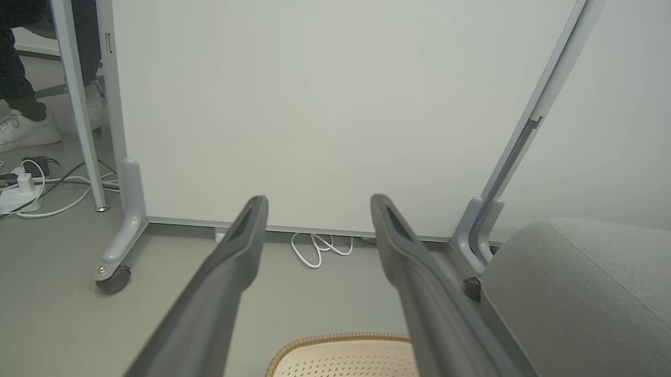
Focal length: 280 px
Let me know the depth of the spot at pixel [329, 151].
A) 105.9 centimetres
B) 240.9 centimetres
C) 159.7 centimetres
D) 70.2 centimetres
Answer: D) 70.2 centimetres
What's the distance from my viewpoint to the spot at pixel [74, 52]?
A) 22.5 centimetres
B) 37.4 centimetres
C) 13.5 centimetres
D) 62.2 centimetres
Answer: D) 62.2 centimetres
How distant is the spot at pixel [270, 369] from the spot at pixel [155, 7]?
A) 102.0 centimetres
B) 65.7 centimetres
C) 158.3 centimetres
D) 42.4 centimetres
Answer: B) 65.7 centimetres
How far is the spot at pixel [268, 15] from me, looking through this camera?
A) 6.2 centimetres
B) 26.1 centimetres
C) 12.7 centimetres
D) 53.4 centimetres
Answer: D) 53.4 centimetres
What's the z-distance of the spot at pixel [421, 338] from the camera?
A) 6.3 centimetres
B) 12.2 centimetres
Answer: A) 6.3 centimetres
